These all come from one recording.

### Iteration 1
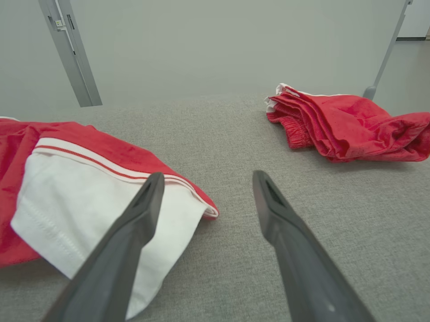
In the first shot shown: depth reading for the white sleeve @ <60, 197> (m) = 0.138

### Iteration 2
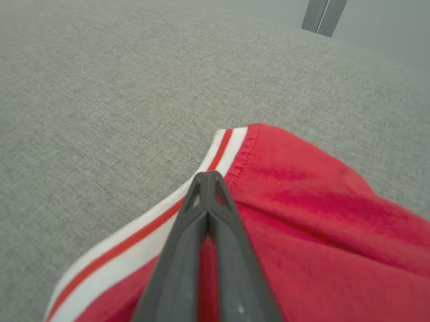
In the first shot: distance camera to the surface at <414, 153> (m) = 0.244

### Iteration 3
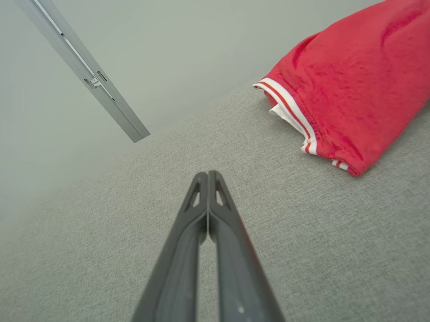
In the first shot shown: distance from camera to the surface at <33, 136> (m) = 0.173
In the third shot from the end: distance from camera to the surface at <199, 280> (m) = 0.160
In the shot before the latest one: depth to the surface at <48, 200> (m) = 0.099
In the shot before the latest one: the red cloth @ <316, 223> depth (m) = 0.097
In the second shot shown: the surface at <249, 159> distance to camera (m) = 0.115
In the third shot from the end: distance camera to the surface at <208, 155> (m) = 0.266
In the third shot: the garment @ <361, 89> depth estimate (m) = 0.210
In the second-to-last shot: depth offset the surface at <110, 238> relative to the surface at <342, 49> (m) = -0.120
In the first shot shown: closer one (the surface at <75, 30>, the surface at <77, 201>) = surface at <77, 201>
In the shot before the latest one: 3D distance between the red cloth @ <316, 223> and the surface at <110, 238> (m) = 0.088
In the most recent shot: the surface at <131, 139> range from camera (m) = 0.788
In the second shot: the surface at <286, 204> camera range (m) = 0.103
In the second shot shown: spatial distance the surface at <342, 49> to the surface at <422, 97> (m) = 0.079
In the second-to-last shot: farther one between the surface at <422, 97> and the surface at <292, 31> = surface at <292, 31>
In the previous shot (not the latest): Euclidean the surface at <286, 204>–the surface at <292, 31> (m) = 0.207
